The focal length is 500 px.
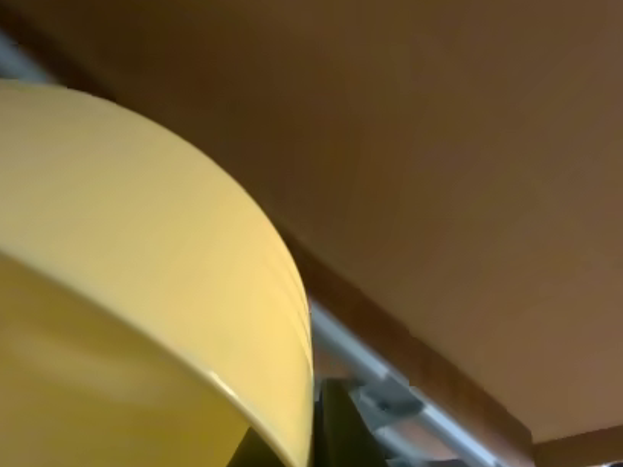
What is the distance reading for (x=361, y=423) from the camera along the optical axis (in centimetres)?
7.4

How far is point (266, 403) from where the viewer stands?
6.9cm

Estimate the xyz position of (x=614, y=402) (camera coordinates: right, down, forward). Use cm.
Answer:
(29.1, 16.2, 47.8)

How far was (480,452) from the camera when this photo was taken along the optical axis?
1.012ft

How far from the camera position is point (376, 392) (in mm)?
277

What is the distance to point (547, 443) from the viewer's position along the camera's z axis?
537 mm

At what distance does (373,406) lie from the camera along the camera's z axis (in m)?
0.283

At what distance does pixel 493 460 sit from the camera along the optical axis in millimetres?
313

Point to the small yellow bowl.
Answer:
(52, 298)

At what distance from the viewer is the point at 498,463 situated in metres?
0.313
